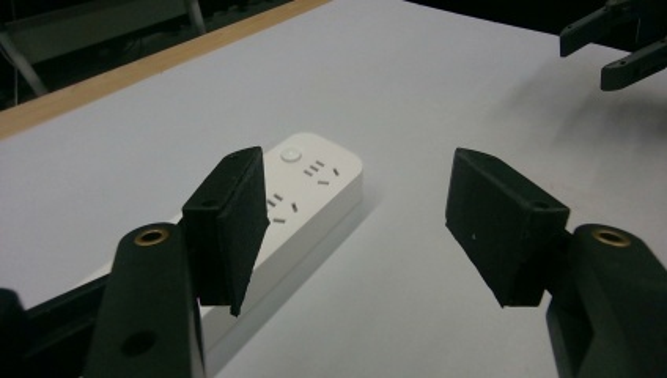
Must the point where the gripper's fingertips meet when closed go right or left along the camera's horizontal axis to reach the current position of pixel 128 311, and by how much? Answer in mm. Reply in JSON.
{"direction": "left", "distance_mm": 37}

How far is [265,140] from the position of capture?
318 mm

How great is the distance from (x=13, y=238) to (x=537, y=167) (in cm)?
40.7

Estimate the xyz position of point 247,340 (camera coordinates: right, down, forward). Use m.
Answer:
(-0.048, 0.085, 0.191)

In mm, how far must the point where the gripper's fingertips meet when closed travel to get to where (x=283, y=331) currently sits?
126

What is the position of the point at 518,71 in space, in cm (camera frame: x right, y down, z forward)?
(22.1, -14.0, 40.5)

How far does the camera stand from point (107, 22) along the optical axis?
1588mm

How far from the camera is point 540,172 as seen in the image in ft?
0.934

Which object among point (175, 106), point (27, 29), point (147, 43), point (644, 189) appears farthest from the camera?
point (147, 43)

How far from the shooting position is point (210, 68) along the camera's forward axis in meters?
0.423

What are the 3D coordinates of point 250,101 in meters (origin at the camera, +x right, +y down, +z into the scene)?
(-0.089, -0.094, 0.366)

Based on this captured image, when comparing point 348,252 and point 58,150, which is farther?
point 58,150

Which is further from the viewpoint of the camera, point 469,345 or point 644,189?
point 644,189

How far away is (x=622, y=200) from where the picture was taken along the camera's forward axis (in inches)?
10.26

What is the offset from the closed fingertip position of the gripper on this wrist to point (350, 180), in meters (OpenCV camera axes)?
(0.007, -0.002, 0.129)

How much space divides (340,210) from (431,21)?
0.423m

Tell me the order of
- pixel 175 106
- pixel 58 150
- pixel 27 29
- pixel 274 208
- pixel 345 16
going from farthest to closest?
pixel 27 29 > pixel 345 16 > pixel 175 106 > pixel 58 150 > pixel 274 208

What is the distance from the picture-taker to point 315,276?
0.719 ft

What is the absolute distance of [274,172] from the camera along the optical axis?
243mm

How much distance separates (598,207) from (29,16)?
196.0cm

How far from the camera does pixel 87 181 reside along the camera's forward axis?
0.281 metres

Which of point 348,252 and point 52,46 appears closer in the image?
point 348,252

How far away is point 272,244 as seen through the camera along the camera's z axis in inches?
7.86

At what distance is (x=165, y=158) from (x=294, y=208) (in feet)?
0.507

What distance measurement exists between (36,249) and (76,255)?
3.1 centimetres

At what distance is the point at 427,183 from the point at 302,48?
28.8 centimetres

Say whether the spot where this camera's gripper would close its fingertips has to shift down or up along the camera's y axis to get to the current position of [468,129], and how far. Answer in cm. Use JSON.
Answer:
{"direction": "up", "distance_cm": 5.2}
